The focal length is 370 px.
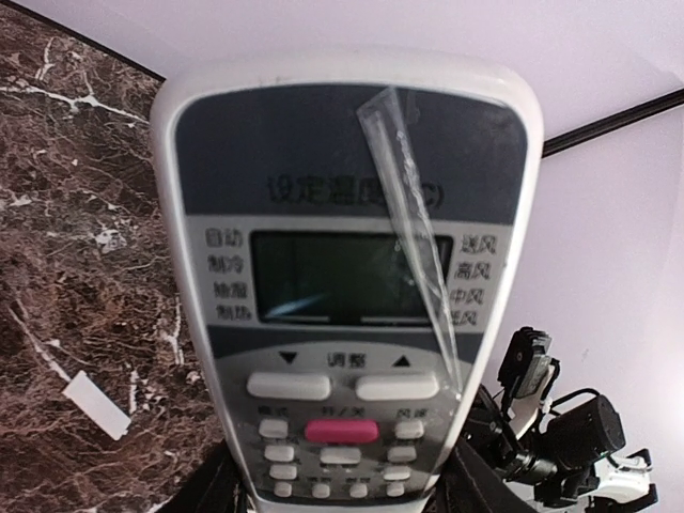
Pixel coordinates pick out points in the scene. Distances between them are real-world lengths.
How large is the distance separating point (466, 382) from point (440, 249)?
0.028m

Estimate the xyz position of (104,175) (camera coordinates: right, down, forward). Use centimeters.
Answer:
(-23.1, -8.3, 31.5)

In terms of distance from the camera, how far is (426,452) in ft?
0.234

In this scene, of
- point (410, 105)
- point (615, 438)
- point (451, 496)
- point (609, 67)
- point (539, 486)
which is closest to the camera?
point (410, 105)

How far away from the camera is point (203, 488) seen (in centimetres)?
6.4

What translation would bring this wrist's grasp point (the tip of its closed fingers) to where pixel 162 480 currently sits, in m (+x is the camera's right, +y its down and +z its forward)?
(-0.155, 0.145, 0.170)

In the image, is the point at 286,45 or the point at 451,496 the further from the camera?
the point at 286,45

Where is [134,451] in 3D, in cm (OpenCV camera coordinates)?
(-17.1, 16.6, 25.3)

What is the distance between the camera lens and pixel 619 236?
678mm

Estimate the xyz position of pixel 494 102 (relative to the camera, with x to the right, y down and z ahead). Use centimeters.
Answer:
(2.1, -2.0, 4.1)

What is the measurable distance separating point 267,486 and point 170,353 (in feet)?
0.931

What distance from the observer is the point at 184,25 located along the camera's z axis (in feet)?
1.231

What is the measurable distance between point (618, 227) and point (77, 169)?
1.001 metres

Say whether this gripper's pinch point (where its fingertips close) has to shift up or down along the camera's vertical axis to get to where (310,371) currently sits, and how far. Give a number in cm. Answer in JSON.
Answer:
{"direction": "up", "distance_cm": 3.5}

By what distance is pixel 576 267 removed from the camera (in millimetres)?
729

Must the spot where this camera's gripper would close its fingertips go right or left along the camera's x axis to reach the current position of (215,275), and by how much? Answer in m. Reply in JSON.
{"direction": "left", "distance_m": 0.020}

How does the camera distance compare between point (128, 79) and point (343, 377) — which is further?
point (128, 79)

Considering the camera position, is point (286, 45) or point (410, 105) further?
point (286, 45)

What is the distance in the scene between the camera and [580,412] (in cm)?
25.8

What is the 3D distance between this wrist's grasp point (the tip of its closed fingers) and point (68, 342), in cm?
26.4

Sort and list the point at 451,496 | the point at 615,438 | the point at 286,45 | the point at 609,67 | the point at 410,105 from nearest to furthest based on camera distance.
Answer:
the point at 410,105, the point at 451,496, the point at 615,438, the point at 286,45, the point at 609,67

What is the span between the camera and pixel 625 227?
2.201 ft

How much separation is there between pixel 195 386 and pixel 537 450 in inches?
13.10

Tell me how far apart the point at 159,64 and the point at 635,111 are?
1.041 metres

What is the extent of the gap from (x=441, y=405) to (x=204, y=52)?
0.514 meters

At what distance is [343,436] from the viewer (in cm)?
6.6

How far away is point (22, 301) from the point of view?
0.706ft
